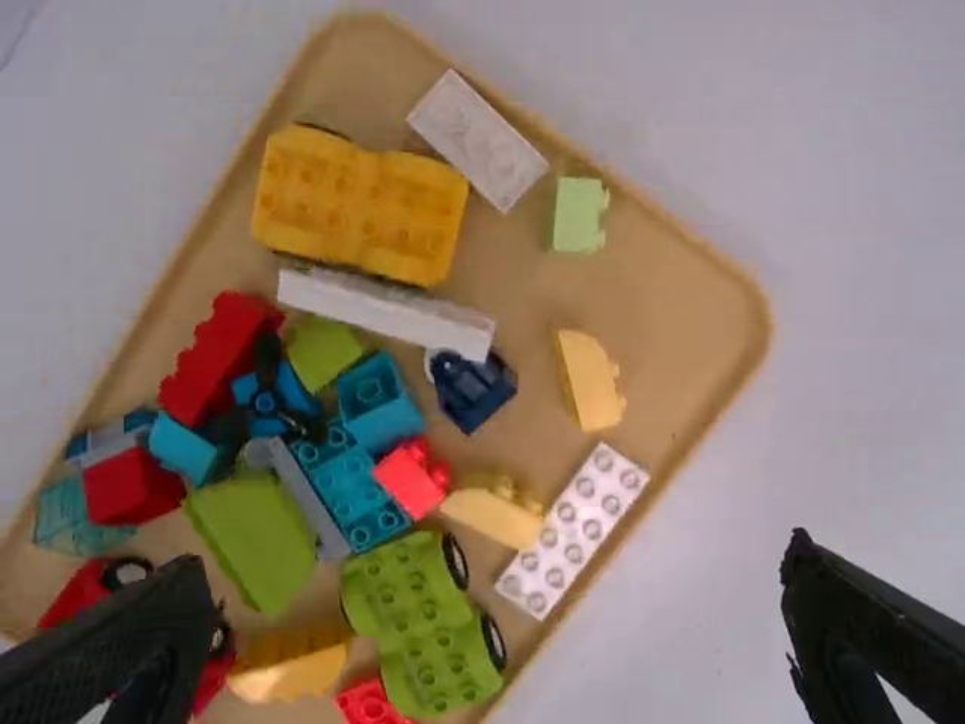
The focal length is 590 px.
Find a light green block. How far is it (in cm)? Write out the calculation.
Location: (579, 214)
Opposite edges: (577, 252), (584, 177)
Apparent span = sqrt((584 - 577)^2 + (252 - 177)^2) = 75 px
True span ≈ 3.4 cm
Distance from the camera = focal length * true span / apparent span = 590 * 3.4 / 75 = 26.7 cm
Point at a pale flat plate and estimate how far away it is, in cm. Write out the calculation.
Location: (478, 139)
Opposite edges: (427, 93), (527, 191)
Apparent span = sqrt((527 - 427)^2 + (191 - 93)^2) = 140 px
True span ≈ 6.7 cm
Distance from the camera = focal length * true span / apparent span = 590 * 6.7 / 140 = 28.2 cm
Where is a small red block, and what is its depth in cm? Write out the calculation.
Location: (412, 475)
Opposite edges: (393, 450), (440, 503)
Apparent span = sqrt((440 - 393)^2 + (503 - 450)^2) = 71 px
True span ≈ 3.4 cm
Distance from the camera = focal length * true span / apparent span = 590 * 3.4 / 71 = 28.3 cm
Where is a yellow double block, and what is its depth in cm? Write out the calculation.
Location: (362, 204)
Opposite edges: (259, 179), (459, 232)
Apparent span = sqrt((459 - 259)^2 + (232 - 179)^2) = 207 px
True span ≈ 9.7 cm
Distance from the camera = focal length * true span / apparent span = 590 * 9.7 / 207 = 27.6 cm
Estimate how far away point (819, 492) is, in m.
0.31
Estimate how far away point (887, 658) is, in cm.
7.1
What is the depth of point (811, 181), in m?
0.29
